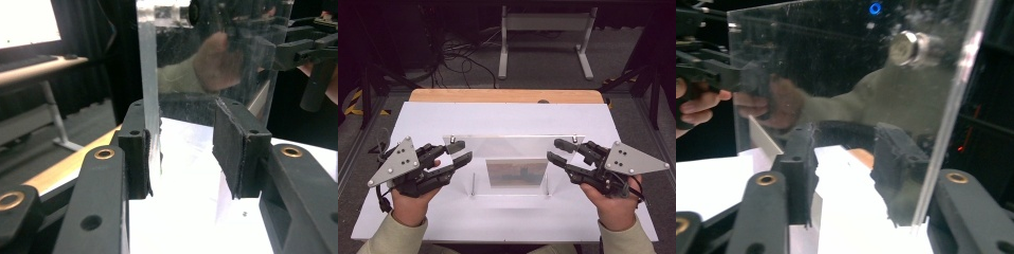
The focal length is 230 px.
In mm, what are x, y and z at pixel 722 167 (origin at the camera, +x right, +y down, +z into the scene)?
(-286, 96, 516)

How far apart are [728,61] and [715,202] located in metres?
0.29

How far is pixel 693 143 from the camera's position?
4.018 ft

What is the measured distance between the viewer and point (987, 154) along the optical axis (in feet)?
5.69

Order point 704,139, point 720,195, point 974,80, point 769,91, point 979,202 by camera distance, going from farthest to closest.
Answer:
1. point 974,80
2. point 704,139
3. point 720,195
4. point 769,91
5. point 979,202

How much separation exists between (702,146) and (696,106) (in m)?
1.17

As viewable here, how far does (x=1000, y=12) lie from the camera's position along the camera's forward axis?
162.1 centimetres

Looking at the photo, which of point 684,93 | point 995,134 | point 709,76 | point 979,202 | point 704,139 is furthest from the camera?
point 704,139

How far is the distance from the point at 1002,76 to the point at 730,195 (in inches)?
75.25

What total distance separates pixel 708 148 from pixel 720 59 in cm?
121.8

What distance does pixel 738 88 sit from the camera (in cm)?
21.8

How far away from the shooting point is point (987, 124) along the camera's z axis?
1.08m

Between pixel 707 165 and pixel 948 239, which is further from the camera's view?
pixel 707 165

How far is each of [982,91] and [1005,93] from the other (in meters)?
0.18

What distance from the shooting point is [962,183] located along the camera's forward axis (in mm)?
69

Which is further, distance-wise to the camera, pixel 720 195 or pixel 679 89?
pixel 720 195

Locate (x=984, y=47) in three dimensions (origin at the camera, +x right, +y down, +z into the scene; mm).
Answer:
(984, -560, 1706)

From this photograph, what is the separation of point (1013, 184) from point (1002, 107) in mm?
517

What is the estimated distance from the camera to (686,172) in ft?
1.56

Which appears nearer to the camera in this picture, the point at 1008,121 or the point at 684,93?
the point at 684,93

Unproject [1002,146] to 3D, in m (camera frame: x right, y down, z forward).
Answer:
(1.049, 0.132, 1.622)

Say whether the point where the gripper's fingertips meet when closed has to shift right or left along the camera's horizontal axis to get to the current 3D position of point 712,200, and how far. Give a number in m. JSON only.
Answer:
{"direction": "left", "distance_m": 0.251}

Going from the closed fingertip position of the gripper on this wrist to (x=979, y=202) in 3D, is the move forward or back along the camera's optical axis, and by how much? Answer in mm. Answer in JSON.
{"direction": "back", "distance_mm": 52}

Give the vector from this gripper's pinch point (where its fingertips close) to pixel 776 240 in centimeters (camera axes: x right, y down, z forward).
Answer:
(-1.3, 1.6, -6.8)

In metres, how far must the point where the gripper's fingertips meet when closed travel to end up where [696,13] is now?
0.27

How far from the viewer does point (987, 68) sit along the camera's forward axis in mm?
1772

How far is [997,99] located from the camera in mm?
1713
